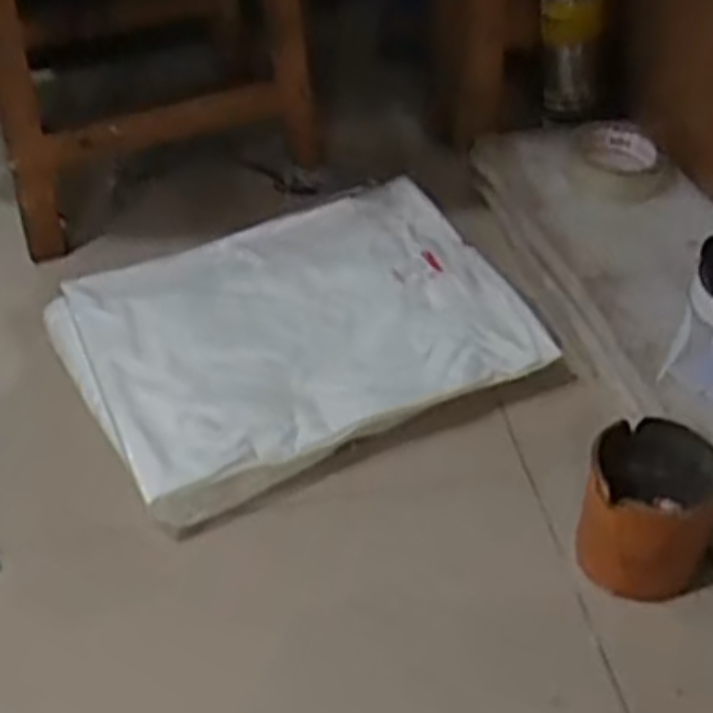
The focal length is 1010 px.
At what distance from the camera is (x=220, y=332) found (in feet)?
2.720

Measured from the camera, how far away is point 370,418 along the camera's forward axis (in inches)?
30.80

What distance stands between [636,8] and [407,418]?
42.4 cm

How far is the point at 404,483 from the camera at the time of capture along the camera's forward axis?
0.763 meters

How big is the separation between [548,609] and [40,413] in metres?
0.450

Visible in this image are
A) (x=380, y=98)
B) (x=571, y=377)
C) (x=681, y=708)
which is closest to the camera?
(x=681, y=708)

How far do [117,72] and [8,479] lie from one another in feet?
2.256

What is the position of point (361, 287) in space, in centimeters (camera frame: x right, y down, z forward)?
(0.4, -5.9, 86.3)

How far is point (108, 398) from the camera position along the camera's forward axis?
0.794 m

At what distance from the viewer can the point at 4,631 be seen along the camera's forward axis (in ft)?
2.273

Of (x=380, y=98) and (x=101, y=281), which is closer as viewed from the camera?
(x=101, y=281)

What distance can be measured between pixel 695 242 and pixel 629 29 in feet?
0.701

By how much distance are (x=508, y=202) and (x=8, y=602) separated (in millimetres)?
555

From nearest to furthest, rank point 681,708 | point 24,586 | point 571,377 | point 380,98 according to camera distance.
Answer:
point 681,708
point 24,586
point 571,377
point 380,98

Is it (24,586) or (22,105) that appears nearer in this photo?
(24,586)

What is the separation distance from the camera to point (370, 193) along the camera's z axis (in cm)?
98.9

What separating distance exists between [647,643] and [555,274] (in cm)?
32.5

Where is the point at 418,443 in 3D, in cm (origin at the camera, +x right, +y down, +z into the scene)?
(4.8, 6.8, 79.5)

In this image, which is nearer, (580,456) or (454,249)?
(580,456)

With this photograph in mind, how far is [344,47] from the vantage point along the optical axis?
1267 mm

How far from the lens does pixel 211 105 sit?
40.14 inches

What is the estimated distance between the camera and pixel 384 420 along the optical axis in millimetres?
792

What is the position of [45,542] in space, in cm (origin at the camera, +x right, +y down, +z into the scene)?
(-23.2, 13.9, 74.6)
